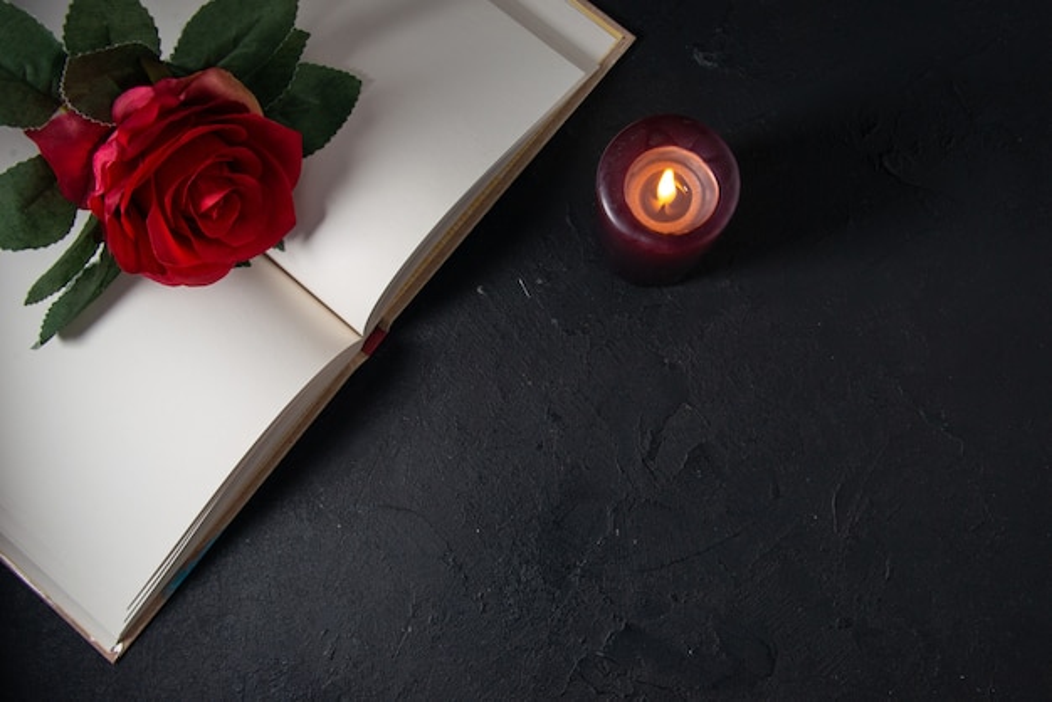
breadth of the red rose at <194, 178> (centimeters): 8.3
the green leaf at <79, 296> to the red rose at <194, 178> dist (centimeters): 8.5
the red rose at <194, 178> depth value (centimeters): 57.8
object width the dark red candle at <664, 197> (centimeters): 5.9
